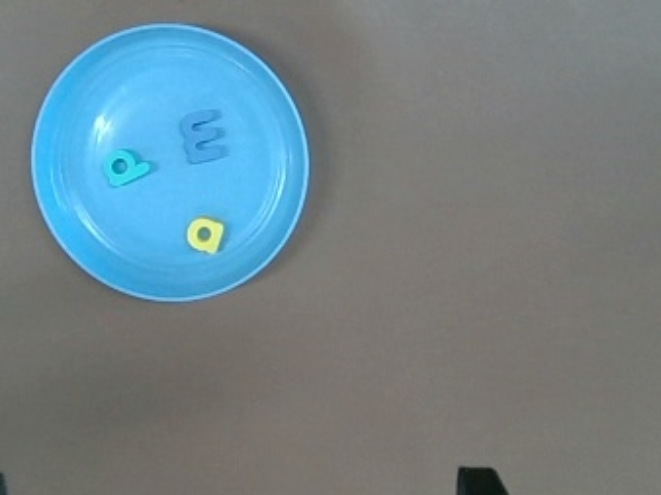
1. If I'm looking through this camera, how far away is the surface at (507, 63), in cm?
54.9
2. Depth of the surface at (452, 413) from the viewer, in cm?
60.2
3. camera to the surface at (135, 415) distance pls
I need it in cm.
59.2
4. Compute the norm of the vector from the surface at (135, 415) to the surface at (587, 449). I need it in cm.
35.3
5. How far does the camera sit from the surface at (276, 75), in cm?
52.0
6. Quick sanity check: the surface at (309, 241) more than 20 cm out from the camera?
Yep.
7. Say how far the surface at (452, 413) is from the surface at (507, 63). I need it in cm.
26.8
